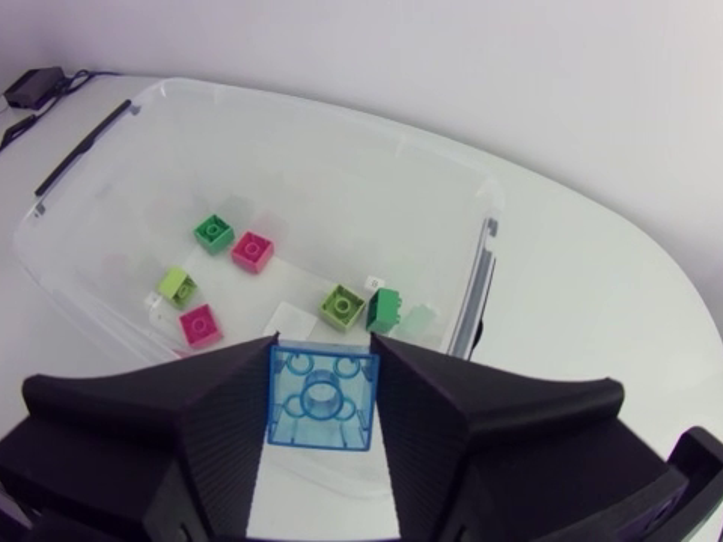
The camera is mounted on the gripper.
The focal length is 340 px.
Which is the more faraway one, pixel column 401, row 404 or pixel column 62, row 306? Pixel column 62, row 306
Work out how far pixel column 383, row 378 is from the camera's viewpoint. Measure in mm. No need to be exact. 89 millimetres
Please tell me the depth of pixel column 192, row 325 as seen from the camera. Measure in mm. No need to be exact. 283 millimetres
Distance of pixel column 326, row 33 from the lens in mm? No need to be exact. 387 millimetres
